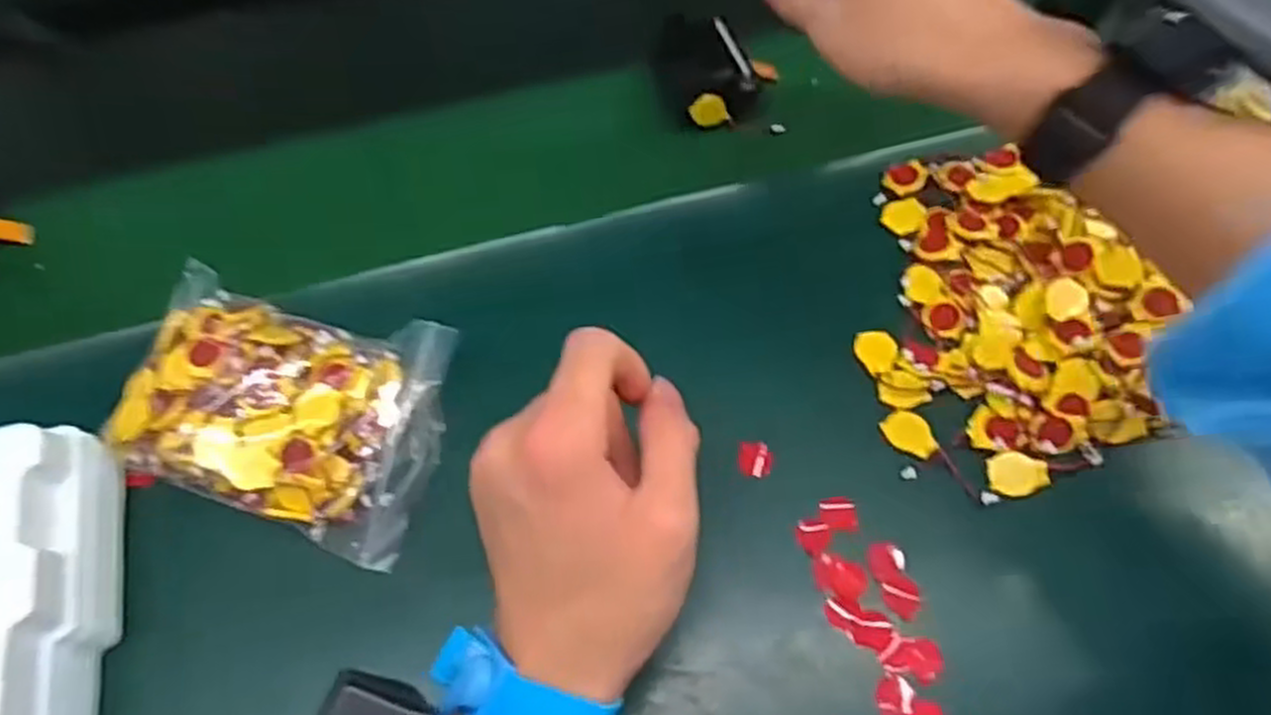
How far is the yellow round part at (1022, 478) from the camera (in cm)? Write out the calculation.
Endpoints: (985, 474), (1050, 474)
True span: about 3.0 cm
Span in pixels = 1050 - 985 = 65 px
Focal length: about 790 px
Distance from the camera = focal length * true span / span in pixels = 790 * 3.0 / 65 = 36.5 cm
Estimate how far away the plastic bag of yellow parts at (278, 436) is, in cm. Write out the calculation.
Endpoints: (144, 357), (436, 467)
True span: about 14.9 cm
Span in pixels = sqrt((436 - 144)^2 + (467 - 357)^2) = 312 px
Distance from the camera = focal length * true span / span in pixels = 790 * 14.9 / 312 = 37.7 cm
